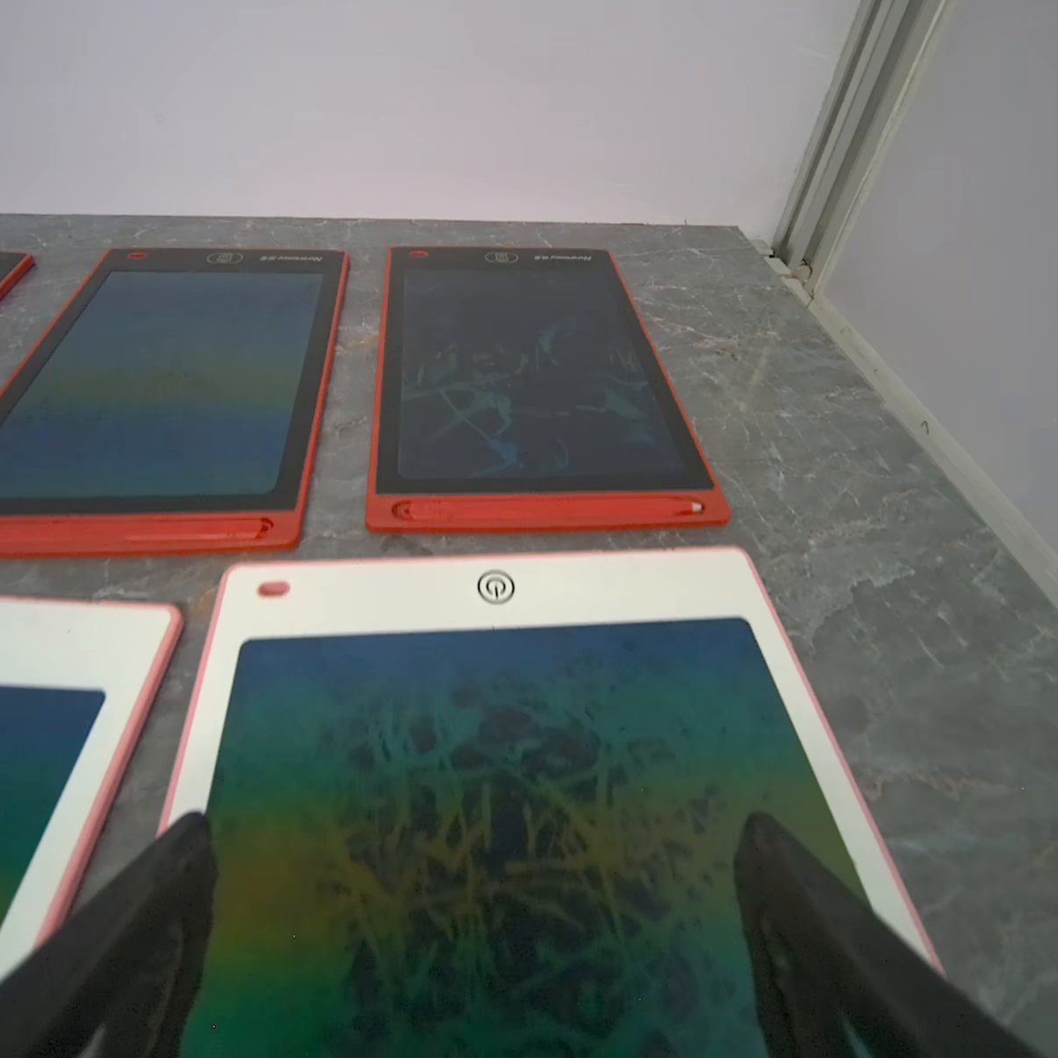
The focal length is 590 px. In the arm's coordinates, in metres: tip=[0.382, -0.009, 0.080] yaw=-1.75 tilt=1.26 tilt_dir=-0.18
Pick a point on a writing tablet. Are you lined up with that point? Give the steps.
Writing tablet: pixel (143, 443)
Spot straight below the gripper: (468, 951)
Gap right in the picture ~ -0.141 m
Gap up in the picture ~ 0.167 m
Picture right, in the arm's axes = (cos(yaw), sin(yaw)) = (cos(-1.75), sin(-1.75)) = (-0.178, -0.984)
Picture up, in the arm's axes = (-sin(yaw), cos(yaw)) = (0.984, -0.178)
Move = gap right * picture right + gap up * picture up = -0.141 * (-0.178, -0.984) + 0.167 * (0.984, -0.178) = (0.189, 0.109) m
Goal = tip + move = (0.382, -0.009) + (0.189, 0.109) = (0.571, 0.100) m
Length of the move = sqrt(0.189**2 + 0.109**2) = 0.218 m
Lined up (within 0.02 m)? 0.218 >= 0.02, so no
